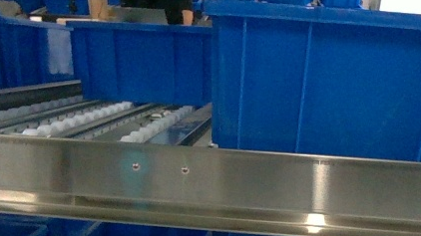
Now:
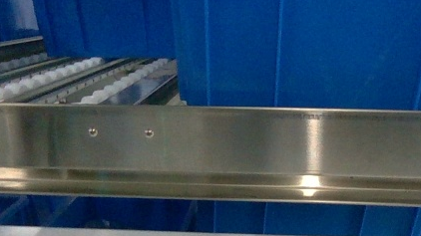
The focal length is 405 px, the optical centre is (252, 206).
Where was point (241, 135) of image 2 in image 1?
[266, 176]
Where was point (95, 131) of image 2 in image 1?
[138, 166]
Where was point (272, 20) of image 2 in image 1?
[297, 81]
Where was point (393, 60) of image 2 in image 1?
[399, 118]
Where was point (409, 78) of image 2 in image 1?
[413, 134]
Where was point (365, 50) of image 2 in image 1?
[375, 109]
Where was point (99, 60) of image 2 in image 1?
[130, 104]
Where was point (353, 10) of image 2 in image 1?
[366, 76]
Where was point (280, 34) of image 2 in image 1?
[303, 92]
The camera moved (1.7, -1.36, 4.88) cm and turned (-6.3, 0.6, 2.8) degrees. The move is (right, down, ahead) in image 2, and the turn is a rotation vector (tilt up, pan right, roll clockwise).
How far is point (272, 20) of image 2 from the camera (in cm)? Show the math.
In image 1: (297, 81)
Lens distortion: small
With the camera's turn undone = (297, 81) rotated by (6.3, -0.6, -2.8) degrees = (287, 28)
Disparity in x = 287 − 272 = 15 px
Pixels from centre = 287 − 252 = 35 px
Depth = (focal length × move right − pixels from centre × move ahead) / disparity = (405 × 1.7 − 35 × 4.88) / 15 = (688.5 − 170.8) / 15 = 517.7 / 15 = 34.5 cm
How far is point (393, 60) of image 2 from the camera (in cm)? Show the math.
In image 1: (399, 118)
Lens distortion: small
With the camera's turn undone = (399, 118) rotated by (6.3, -0.6, -2.8) degrees = (393, 63)
Disparity in y = 63 − 60 = 3 px, too small to triangulate
Depth ≈ 36.9 cm
